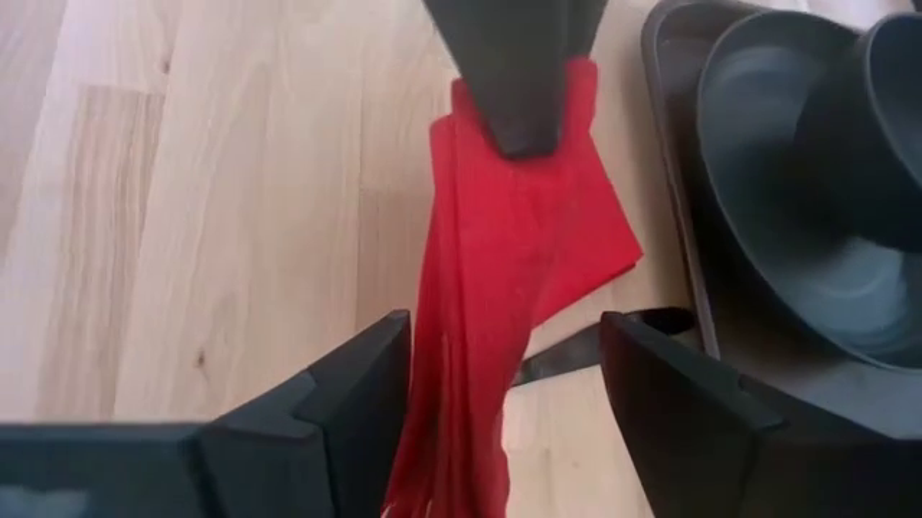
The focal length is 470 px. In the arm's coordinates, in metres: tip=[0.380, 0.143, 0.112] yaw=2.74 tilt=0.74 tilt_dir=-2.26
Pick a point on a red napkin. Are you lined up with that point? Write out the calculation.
Red napkin: pixel (533, 242)
Going straight down, the gripper lands at: (505, 335)
Gap right in the picture ≈ -0.003 m
Gap up in the picture ≈ 0.013 m
Picture right, in the arm's axes = (cos(yaw), sin(yaw)) = (cos(2.74), sin(2.74)) = (-0.920, 0.391)
Picture up, in the arm's axes = (-sin(yaw), cos(yaw)) = (-0.391, -0.920)
Move = gap right × picture right + gap up × picture up = -0.003 × (-0.920, 0.391) + 0.013 × (-0.391, -0.920) = (-0.002, -0.013) m
Target = tip + move = (0.380, 0.143) + (-0.002, -0.013) = (0.378, 0.130) m
Distance to move = √((-0.002)² + (-0.013)²) = 0.013 m
Lined up (within 0.02 m)? 0.013 < 0.02, so yes
